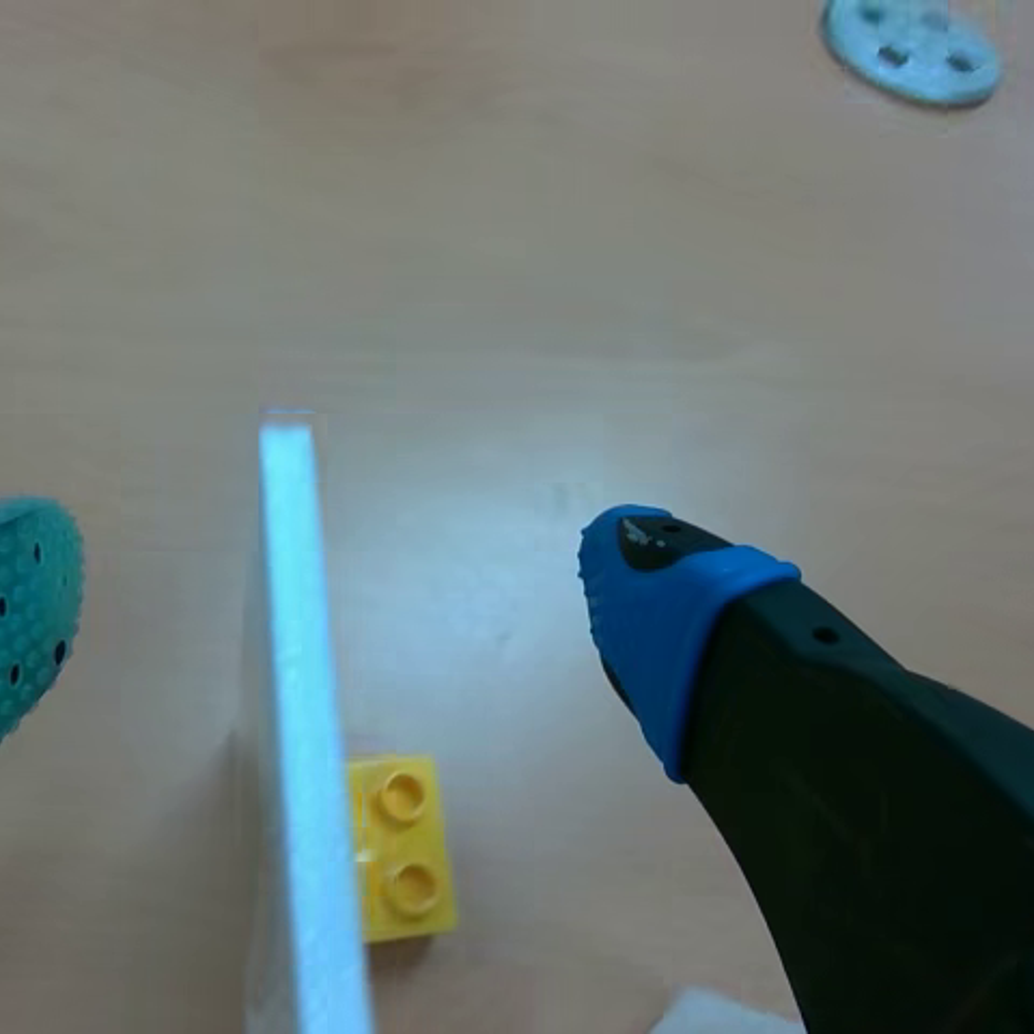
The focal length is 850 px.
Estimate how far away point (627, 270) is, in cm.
26.8
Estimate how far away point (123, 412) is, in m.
0.214
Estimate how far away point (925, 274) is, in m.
0.290
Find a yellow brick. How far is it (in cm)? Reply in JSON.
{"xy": [399, 847], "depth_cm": 16.6}
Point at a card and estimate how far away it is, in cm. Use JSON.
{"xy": [300, 625], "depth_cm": 8.7}
